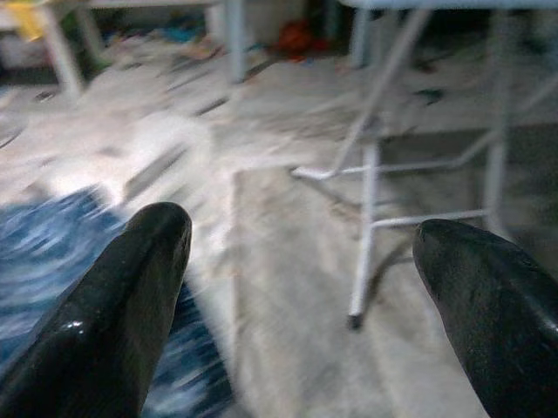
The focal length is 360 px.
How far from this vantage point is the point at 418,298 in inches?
34.56

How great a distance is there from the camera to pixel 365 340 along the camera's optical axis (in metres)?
0.802

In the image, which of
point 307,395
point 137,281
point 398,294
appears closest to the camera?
point 137,281

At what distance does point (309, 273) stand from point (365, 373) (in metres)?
0.270

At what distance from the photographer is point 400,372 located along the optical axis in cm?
75.6

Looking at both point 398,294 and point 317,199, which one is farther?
point 317,199

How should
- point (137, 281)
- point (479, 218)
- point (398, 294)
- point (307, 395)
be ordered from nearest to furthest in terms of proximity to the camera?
point (137, 281)
point (307, 395)
point (398, 294)
point (479, 218)

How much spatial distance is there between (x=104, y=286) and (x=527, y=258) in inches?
3.21

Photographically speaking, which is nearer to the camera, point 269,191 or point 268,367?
point 268,367

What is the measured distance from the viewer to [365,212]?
0.847 metres

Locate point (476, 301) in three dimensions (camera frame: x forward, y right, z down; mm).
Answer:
(73, 41, 20)

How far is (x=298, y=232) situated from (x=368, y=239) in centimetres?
23.7

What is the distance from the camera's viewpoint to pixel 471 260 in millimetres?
77

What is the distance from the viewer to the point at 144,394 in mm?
70

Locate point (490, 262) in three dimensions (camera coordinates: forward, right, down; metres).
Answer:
(0.072, 0.043, 0.011)

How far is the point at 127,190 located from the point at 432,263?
117.6 centimetres

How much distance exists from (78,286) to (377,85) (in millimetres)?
705

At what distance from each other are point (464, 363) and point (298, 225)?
96.4 cm

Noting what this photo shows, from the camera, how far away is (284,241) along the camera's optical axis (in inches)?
39.22

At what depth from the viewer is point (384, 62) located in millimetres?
745

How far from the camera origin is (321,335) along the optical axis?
808 mm

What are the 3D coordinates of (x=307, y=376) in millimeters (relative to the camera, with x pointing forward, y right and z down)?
(746, 54, 358)

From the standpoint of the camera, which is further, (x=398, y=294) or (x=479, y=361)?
(x=398, y=294)
